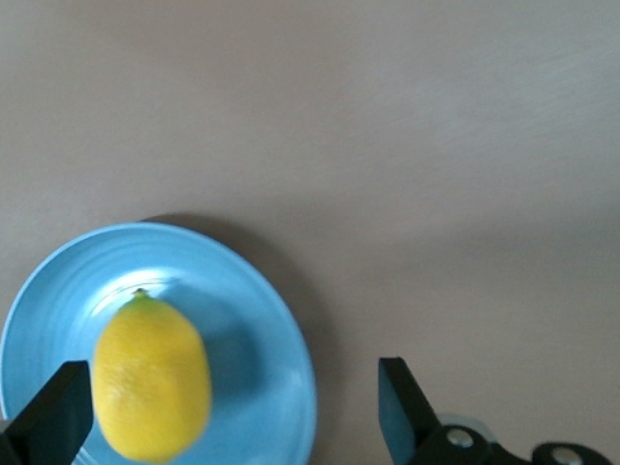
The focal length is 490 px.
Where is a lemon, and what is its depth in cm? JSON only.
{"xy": [152, 382], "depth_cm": 24.5}
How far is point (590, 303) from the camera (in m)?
0.25
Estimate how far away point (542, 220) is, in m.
0.26
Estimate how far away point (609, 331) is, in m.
0.25
